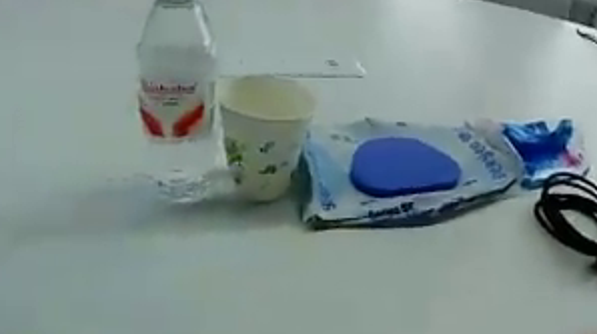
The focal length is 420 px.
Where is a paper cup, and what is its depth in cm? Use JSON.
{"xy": [267, 111], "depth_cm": 30.4}
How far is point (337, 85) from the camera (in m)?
0.519
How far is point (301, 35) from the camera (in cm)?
63.9
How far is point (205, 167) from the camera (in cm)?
30.6
